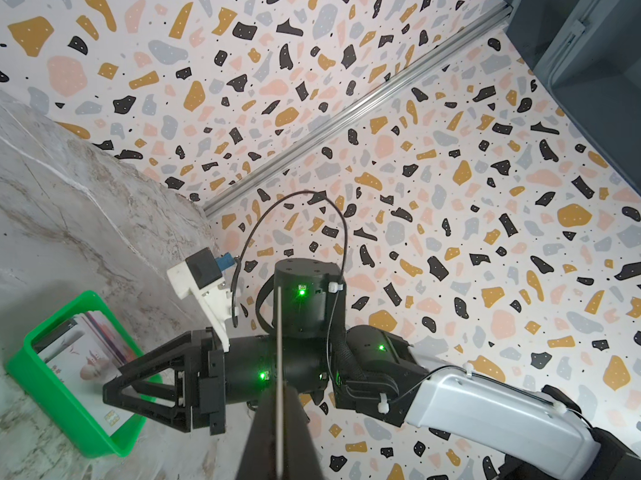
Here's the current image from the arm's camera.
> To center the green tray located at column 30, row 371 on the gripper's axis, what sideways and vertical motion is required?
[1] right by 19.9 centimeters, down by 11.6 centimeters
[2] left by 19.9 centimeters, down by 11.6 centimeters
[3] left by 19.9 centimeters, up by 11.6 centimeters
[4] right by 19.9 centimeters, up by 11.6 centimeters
[2]
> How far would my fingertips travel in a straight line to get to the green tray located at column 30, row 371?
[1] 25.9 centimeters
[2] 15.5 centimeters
[1]
